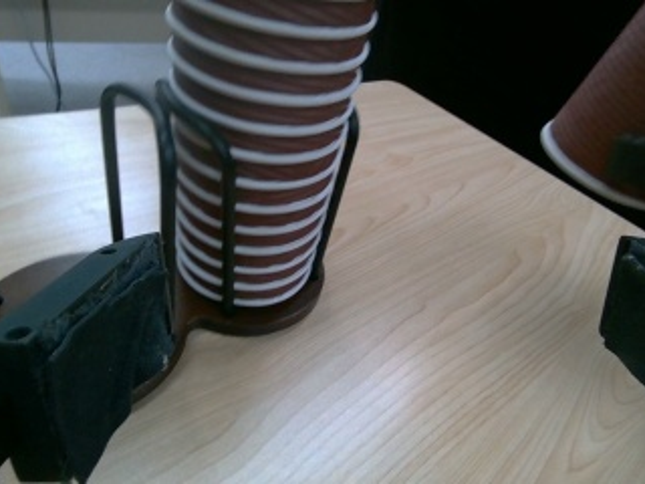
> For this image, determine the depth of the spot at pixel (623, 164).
21.6 cm
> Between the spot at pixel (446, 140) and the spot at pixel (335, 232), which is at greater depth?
The spot at pixel (446, 140)
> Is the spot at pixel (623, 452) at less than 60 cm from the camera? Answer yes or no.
Yes
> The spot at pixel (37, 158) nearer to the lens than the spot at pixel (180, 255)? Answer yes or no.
No
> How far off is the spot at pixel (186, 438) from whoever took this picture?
21.3 cm
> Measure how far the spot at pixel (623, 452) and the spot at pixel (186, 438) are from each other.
25.1 cm
